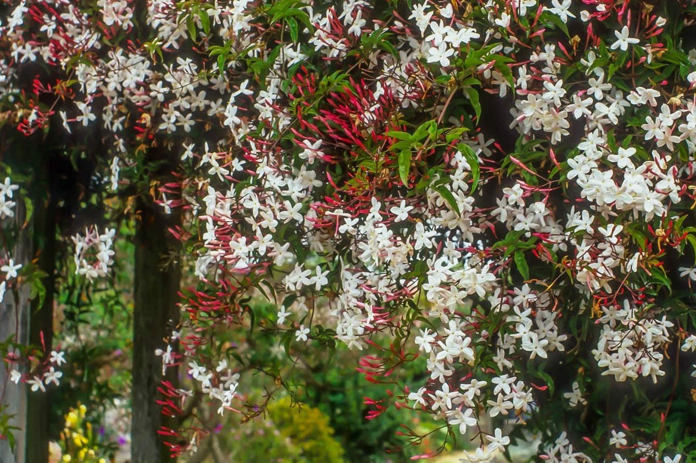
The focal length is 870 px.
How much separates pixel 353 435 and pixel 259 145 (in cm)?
596

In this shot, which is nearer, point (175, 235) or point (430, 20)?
point (430, 20)

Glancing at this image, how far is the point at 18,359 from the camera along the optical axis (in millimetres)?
2688

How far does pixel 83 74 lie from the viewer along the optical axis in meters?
2.21

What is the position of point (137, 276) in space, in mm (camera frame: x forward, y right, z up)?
(2944, -688, -146)

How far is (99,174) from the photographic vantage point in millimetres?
2782

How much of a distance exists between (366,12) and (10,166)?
122cm

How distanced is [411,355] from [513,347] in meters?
0.22

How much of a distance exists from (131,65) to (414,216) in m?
0.86

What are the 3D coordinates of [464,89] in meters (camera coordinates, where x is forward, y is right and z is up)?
(1.60, 0.21, 0.26)

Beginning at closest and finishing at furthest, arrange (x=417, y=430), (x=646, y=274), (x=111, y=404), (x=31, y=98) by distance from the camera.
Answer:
(x=646, y=274) < (x=31, y=98) < (x=111, y=404) < (x=417, y=430)

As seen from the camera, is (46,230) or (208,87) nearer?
(208,87)

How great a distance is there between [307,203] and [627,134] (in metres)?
0.67

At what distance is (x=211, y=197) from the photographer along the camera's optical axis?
194cm

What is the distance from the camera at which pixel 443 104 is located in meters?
1.71

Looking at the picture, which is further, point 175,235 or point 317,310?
point 317,310

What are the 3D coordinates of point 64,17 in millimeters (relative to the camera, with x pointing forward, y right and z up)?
(2216, -701, 534)

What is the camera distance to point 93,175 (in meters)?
2.83

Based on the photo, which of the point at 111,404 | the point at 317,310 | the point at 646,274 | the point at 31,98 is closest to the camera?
the point at 646,274

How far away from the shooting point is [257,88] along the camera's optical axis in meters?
2.05

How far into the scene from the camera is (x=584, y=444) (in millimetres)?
1958

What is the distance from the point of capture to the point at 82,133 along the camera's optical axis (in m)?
2.59

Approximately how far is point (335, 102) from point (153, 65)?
0.65m
